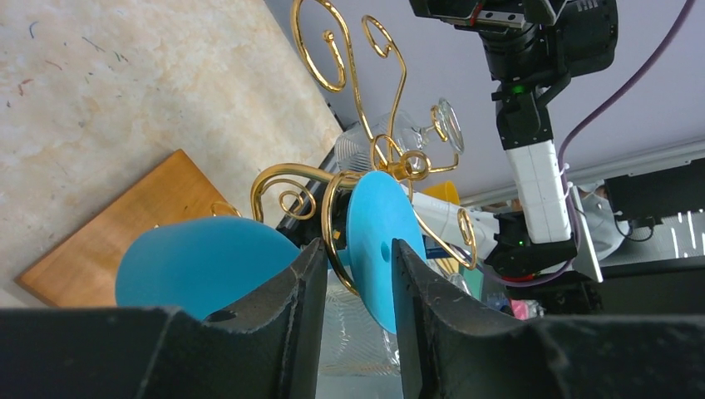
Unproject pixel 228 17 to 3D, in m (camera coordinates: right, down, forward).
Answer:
(-0.221, -0.310, 0.605)

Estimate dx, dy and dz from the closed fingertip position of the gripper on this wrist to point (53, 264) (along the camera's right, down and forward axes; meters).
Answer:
(-0.277, 0.040, 0.173)

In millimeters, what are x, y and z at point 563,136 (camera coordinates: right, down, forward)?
(430, -132, 748)

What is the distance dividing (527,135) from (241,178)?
0.403 metres

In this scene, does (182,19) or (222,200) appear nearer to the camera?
(222,200)

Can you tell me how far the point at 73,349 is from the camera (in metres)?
0.031

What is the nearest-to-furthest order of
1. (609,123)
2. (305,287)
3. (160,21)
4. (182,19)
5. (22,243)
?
(305,287), (22,243), (160,21), (182,19), (609,123)

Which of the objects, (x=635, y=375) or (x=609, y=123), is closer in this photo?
(x=635, y=375)

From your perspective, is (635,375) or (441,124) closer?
(635,375)

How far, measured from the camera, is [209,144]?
1.691 feet

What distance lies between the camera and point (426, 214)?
1.904ft

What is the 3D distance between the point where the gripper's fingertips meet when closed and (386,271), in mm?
20

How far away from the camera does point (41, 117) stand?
355 millimetres

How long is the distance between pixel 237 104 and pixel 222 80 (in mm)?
42

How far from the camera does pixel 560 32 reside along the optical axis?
0.352 metres

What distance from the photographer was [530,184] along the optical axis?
0.471 metres

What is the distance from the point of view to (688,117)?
65.5cm

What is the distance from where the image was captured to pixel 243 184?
1.803 ft

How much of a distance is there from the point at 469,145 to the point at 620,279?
4225 millimetres

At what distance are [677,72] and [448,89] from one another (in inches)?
15.58

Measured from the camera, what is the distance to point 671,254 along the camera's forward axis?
3.868 meters

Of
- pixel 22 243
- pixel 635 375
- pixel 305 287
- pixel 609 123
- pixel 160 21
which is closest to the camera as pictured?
pixel 635 375

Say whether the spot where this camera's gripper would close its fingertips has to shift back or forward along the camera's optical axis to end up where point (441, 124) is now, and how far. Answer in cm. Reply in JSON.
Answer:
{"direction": "forward", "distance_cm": 17.3}

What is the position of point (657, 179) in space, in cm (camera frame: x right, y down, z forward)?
(67.5, -4.6, 80.1)

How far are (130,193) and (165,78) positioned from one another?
181 mm

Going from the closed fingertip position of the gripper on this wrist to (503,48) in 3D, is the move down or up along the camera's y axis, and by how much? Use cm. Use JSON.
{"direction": "up", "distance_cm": 17.6}

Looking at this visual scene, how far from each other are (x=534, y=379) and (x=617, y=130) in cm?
85.2
